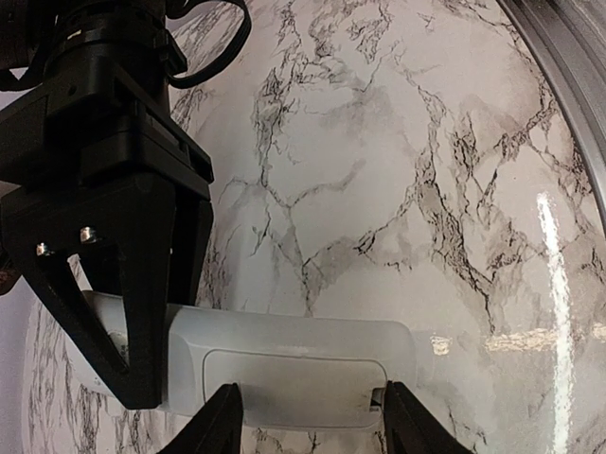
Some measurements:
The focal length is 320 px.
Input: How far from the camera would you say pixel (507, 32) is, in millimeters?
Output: 171 millimeters
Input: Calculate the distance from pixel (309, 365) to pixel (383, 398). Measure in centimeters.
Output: 2.8 centimeters
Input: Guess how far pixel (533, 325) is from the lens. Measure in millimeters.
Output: 115 millimeters
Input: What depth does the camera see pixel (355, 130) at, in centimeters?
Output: 20.1 centimeters
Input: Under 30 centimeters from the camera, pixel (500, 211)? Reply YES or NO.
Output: YES
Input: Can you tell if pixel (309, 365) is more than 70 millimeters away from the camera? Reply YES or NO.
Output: YES
